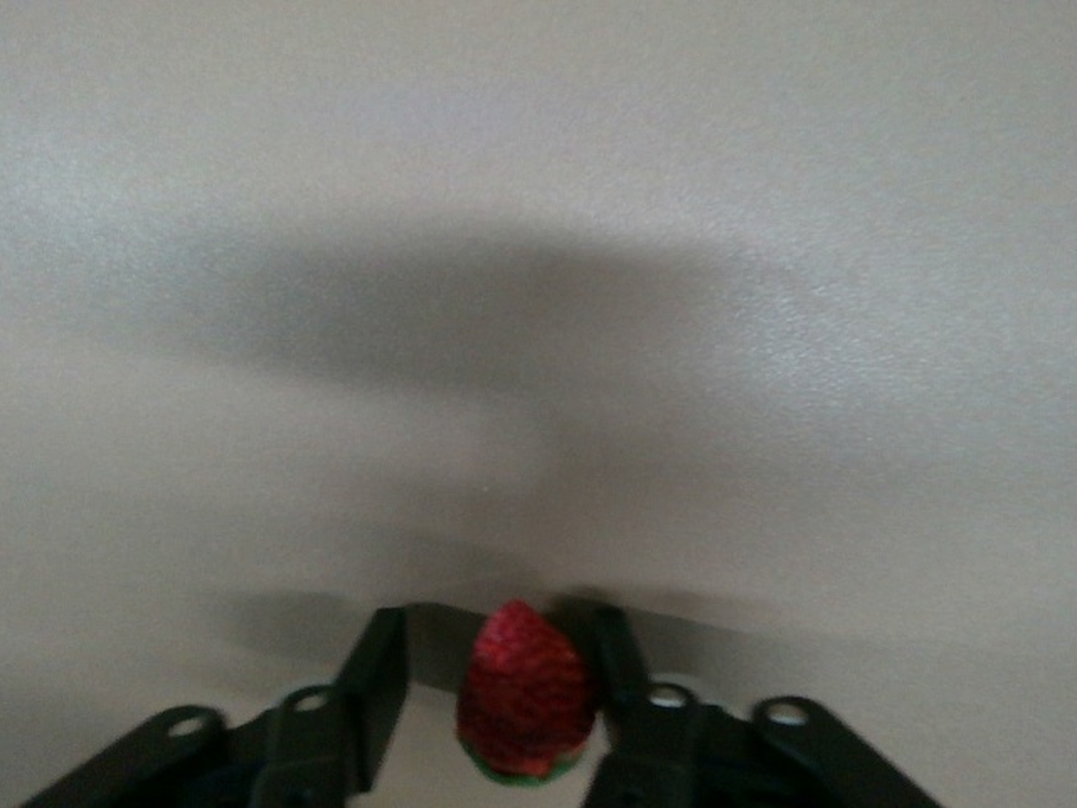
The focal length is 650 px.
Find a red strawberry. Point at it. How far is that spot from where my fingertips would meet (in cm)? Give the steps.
Where the fingertips would meet: pixel (499, 643), depth: about 16.4 cm
Red strawberry: pixel (525, 707), depth: about 13.1 cm
Forward = object depth - fingertip depth = 13.1 - 16.4 = -3.3 cm
Right of the fingertips: about 0.7 cm
Down from the fingertips: about 0.1 cm
Distance = sqrt(forward^2 + right^2 + down^2) = sqrt((-3.3)^2 + 0.7^2 + 0.1^2) = 3.4 cm
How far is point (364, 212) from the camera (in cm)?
14.5
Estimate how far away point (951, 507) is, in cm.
14.1
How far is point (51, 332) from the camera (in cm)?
15.7
